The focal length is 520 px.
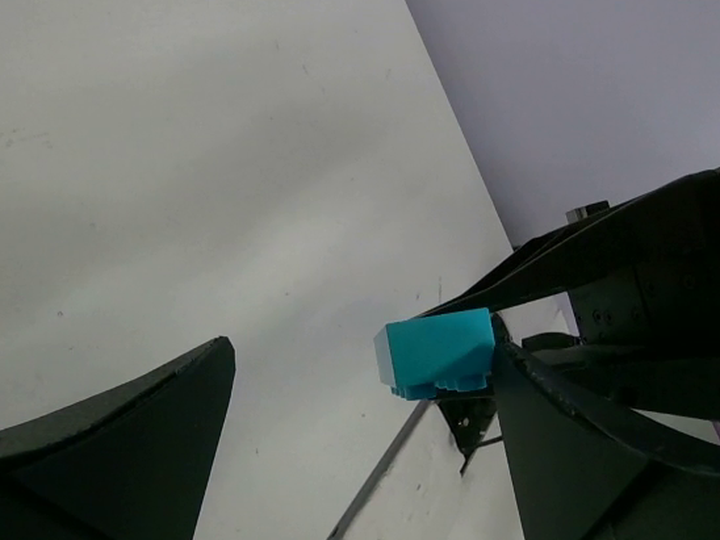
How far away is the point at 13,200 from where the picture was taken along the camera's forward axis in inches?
12.76

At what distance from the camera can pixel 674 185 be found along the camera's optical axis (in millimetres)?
143

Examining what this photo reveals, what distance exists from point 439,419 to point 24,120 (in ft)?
1.559

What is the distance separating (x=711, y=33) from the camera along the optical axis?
0.588 m

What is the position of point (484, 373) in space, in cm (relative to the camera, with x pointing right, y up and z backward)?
(3.7, -3.1, -15.2)

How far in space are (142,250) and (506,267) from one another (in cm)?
26.8

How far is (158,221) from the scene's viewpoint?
390mm

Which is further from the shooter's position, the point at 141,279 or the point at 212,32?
the point at 212,32

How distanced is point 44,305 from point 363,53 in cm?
45.6

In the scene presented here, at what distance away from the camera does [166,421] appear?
0.347ft

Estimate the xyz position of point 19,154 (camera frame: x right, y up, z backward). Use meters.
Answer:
(-0.214, 0.072, -0.332)

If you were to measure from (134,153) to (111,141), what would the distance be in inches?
0.69

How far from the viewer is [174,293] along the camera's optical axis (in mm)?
388

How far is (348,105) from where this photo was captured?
58.4 cm

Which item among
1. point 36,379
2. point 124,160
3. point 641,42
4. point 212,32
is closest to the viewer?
point 36,379

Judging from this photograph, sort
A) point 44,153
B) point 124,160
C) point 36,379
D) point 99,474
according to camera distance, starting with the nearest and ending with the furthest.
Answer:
1. point 99,474
2. point 36,379
3. point 44,153
4. point 124,160

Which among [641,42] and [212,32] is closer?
[212,32]

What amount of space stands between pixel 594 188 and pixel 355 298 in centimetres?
44.1

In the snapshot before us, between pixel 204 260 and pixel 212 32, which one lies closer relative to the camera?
pixel 204 260

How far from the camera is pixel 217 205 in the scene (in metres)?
0.431

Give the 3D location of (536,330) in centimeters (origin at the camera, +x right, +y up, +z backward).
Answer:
(28.4, -9.7, -81.0)

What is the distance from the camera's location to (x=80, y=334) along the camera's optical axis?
33.5 centimetres

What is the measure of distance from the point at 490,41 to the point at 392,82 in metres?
0.176
